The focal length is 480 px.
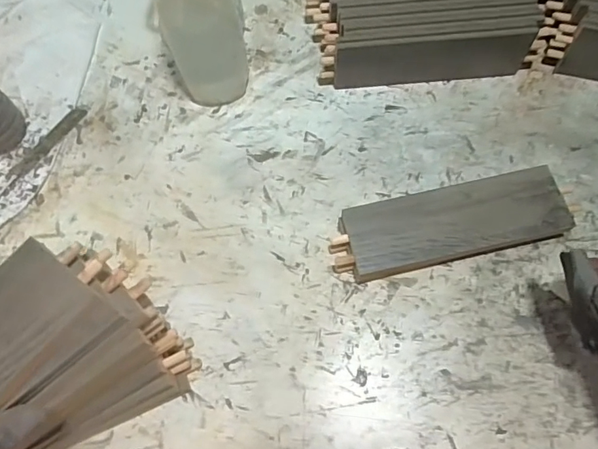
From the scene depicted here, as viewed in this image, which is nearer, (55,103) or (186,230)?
(186,230)

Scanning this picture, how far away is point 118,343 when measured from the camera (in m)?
0.335

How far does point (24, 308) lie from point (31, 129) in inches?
12.09

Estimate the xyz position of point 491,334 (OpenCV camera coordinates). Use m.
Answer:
(0.175, 0.100, 0.440)

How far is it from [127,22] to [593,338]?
59.9cm

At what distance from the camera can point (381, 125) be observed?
530mm

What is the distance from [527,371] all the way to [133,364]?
0.330m

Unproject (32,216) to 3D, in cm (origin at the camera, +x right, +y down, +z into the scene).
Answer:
(-27.8, -0.9, 50.4)

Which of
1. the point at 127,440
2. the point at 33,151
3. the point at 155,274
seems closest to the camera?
the point at 127,440

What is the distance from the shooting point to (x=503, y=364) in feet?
1.408

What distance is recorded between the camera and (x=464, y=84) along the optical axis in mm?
549

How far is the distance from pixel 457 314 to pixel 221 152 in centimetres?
29.1

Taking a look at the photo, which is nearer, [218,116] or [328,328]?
[328,328]

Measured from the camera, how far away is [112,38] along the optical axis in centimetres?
59.0

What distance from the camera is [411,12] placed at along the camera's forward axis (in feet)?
1.658

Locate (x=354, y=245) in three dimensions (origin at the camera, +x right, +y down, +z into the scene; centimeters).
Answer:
(5.2, 1.9, 44.8)

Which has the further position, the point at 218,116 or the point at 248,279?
the point at 218,116

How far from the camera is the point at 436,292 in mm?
457

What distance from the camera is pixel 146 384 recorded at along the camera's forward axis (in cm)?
38.1

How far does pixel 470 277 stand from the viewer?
0.461 m

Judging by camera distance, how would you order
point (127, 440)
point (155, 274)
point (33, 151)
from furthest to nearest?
point (33, 151), point (155, 274), point (127, 440)

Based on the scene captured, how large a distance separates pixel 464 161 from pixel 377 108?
0.112 metres

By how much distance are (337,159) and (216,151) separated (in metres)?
0.132
